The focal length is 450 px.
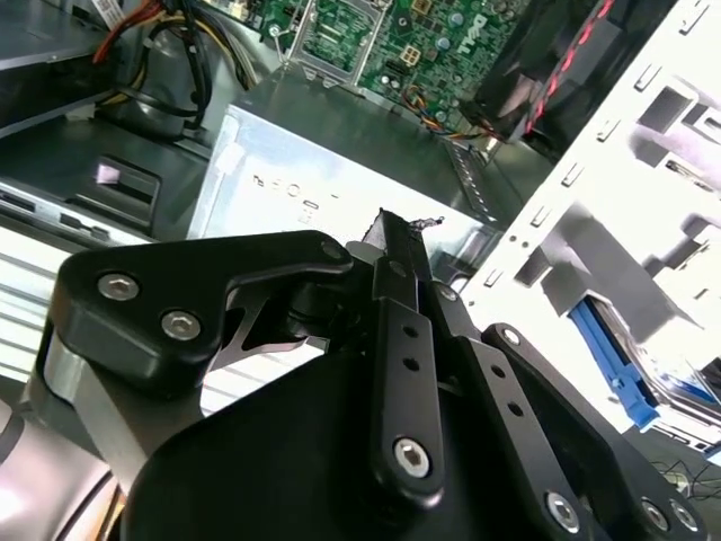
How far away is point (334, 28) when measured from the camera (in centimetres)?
29.9

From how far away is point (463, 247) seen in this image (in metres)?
0.23

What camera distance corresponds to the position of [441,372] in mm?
104

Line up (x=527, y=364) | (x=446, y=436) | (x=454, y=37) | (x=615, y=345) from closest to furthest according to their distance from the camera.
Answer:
(x=446, y=436), (x=527, y=364), (x=454, y=37), (x=615, y=345)

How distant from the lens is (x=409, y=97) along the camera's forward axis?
12.62 inches

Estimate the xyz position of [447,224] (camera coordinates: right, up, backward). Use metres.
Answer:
(0.044, 0.021, -0.220)

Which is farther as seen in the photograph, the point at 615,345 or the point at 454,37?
the point at 615,345

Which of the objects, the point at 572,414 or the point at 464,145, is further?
the point at 464,145

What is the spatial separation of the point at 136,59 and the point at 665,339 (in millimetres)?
394

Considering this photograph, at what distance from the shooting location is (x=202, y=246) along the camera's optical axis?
0.307ft

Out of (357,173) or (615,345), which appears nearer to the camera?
(357,173)

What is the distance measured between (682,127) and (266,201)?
318mm

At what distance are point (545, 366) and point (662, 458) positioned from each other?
220.0cm

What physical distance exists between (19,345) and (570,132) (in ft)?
1.73

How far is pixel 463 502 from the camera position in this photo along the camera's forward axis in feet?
0.23

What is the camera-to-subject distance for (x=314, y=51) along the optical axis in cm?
30.5

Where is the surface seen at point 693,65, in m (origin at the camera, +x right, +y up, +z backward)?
(0.238, 0.144, -0.314)

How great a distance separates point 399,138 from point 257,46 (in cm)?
13.0

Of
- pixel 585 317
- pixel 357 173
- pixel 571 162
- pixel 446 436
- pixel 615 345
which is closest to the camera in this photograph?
pixel 446 436

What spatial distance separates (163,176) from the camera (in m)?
0.31

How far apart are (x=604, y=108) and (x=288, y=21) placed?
21.6cm

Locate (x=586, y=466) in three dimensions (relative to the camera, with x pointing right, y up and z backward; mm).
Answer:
(46, -40, -90)

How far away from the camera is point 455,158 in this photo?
306 mm
